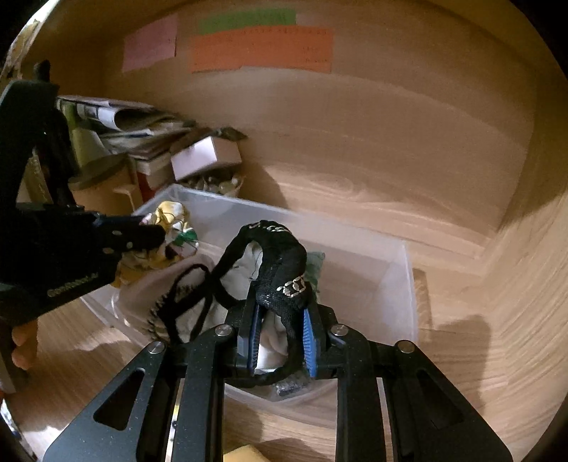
Question: Judging from the image, how far is the cloth at pixel column 170, row 216 from the spot at column 178, row 272 in cm?
Answer: About 5.3 cm

Question: Judging from the image, how far is the spot at column 200, row 59 from the spot at column 239, row 329 in cm?
Answer: About 34.1 cm

Question: Judging from the image, how far is the spot at column 297, row 266 from the spot at column 272, row 111 in cm?
Answer: About 23.5 cm

